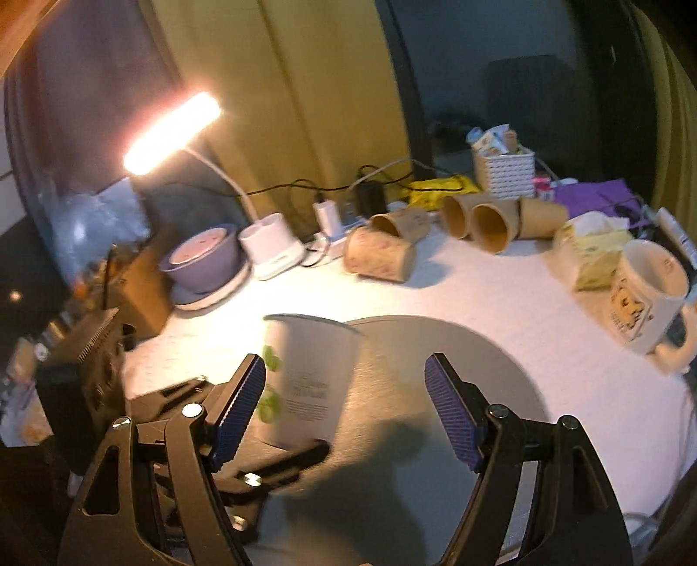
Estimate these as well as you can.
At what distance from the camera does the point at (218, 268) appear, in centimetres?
42.9 centimetres
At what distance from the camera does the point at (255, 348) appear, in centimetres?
32.7 centimetres
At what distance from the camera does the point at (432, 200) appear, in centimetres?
43.0 centimetres
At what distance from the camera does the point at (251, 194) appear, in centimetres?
44.2 centimetres
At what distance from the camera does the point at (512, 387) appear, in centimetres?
19.1 centimetres
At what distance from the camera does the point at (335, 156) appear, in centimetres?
42.8 centimetres
